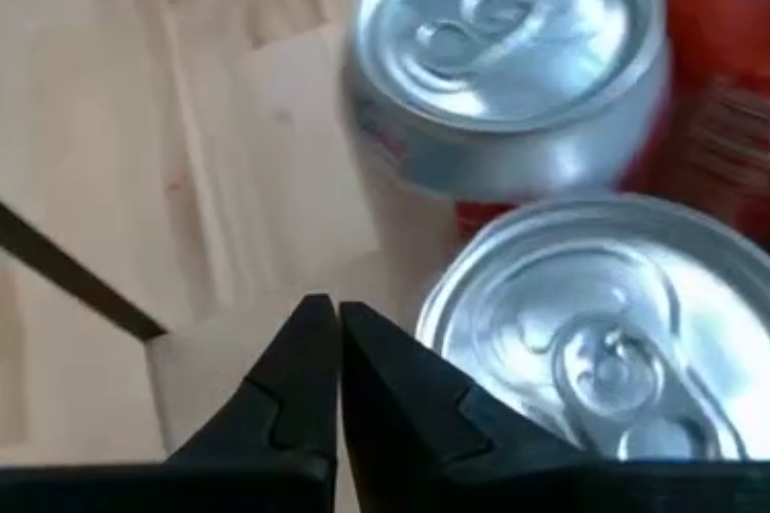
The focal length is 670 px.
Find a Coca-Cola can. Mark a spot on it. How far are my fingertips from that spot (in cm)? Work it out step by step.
Where the fingertips would meet: pixel (352, 323), depth ≈ 10.9 cm
Coca-Cola can: pixel (506, 68), depth ≈ 11.7 cm
Forward = object depth − fingertip depth = 11.7 − 10.9 = 0.8 cm
Right of the fingertips ≈ 2.8 cm
Down from the fingertips ≈ -4.3 cm
Total distance = √(forward² + right² + down²) = √(0.8² + 2.8² + (-4.3)²) = 5.2 cm
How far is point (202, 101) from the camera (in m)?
0.352
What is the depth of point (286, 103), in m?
0.338
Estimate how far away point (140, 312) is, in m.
0.229
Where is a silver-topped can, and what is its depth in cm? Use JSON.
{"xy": [610, 310], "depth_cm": 9.3}
